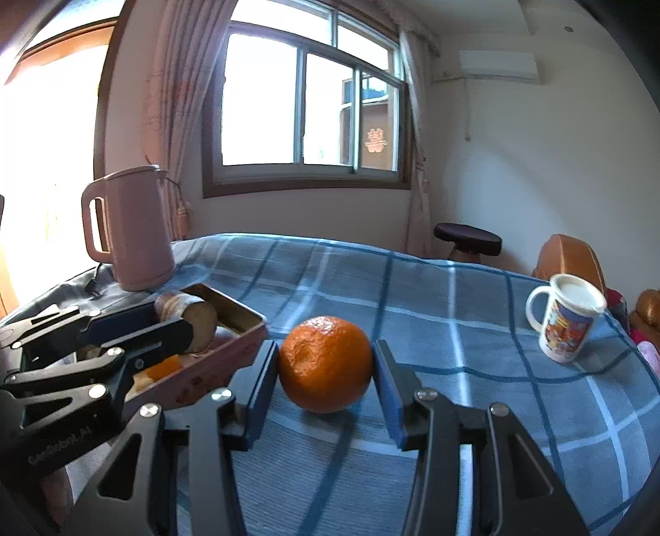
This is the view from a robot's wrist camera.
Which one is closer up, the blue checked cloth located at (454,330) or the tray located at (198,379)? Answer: the tray
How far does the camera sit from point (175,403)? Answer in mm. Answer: roughly 164 mm
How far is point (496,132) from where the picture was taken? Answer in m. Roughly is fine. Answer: roughly 1.60 m
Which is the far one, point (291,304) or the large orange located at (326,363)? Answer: point (291,304)
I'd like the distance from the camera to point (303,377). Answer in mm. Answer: roughly 100 mm
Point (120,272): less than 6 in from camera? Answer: no
